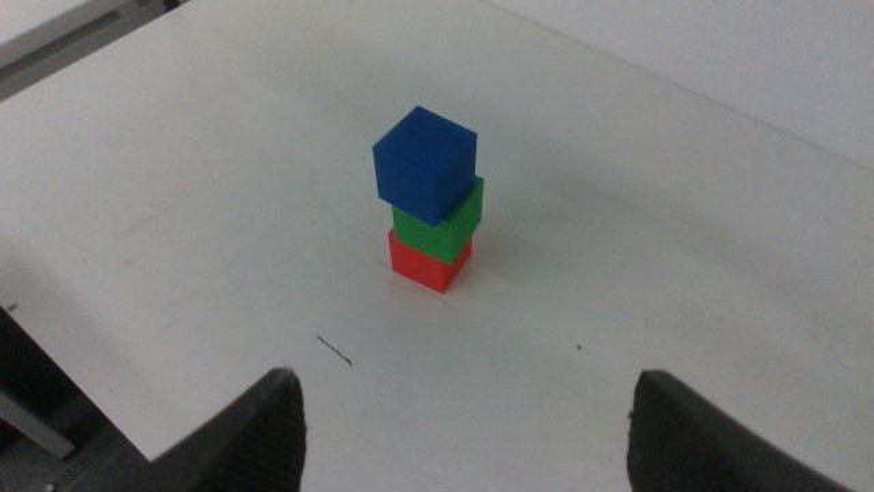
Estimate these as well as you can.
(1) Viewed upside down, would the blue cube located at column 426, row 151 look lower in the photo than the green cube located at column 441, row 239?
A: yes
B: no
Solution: A
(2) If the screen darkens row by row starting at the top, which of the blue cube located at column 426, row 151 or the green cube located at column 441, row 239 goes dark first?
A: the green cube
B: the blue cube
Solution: B
